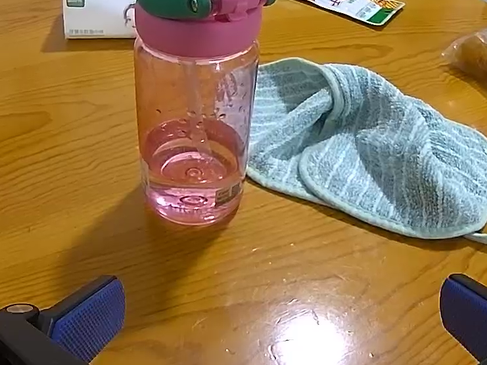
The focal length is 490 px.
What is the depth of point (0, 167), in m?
0.342
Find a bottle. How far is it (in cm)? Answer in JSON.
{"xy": [195, 88], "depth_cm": 26.1}
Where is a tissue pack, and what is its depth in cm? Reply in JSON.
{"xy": [94, 1], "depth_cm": 46.6}
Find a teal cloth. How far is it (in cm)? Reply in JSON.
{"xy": [368, 146], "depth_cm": 39.1}
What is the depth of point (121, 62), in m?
0.476
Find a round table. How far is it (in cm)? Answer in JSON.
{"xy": [32, 94], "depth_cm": 41.5}
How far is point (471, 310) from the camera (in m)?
0.120
